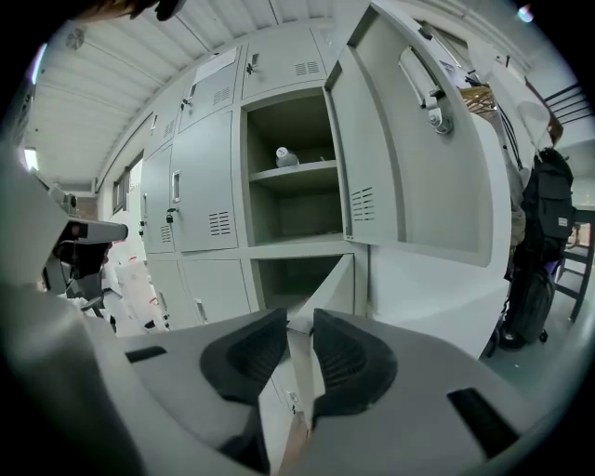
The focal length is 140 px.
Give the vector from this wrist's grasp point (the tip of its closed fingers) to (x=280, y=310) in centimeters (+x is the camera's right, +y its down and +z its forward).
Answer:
(-0.8, 0.4, -0.3)

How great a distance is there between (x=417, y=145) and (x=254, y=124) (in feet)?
1.658

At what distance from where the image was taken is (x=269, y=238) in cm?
54.3

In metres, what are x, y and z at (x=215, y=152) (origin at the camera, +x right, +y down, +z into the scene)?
(-0.247, -0.254, 0.336)

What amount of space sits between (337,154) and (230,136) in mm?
306

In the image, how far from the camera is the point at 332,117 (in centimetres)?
27.2

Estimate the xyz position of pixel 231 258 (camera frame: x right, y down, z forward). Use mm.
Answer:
(-188, 56, 365)

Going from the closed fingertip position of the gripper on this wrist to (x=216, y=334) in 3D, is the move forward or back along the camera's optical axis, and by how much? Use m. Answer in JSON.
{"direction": "back", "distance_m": 0.049}

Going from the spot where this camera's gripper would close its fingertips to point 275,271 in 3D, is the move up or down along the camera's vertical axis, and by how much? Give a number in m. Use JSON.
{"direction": "down", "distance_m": 0.084}

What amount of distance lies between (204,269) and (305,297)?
368mm

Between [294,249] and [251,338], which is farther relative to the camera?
[294,249]

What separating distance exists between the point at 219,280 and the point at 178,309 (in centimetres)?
35.5

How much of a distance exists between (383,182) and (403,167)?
1.46 inches

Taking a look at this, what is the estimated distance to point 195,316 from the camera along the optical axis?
0.443m

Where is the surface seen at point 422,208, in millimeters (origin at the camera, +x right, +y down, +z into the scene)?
(145, -36, 133)

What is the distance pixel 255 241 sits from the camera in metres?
0.392

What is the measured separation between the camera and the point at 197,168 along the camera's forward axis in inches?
13.80

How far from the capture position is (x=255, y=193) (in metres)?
0.420

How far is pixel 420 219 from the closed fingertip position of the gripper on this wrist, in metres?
0.173

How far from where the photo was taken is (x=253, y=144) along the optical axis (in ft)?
1.308

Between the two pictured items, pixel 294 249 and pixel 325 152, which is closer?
pixel 294 249

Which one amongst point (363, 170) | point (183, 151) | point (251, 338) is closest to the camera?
point (251, 338)

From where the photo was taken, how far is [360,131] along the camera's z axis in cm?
20.7

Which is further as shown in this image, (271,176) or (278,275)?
(278,275)

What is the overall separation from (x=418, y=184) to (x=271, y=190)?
20.40 inches

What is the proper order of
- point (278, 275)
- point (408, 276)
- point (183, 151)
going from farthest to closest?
point (278, 275) → point (183, 151) → point (408, 276)

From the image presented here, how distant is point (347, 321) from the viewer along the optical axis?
85mm
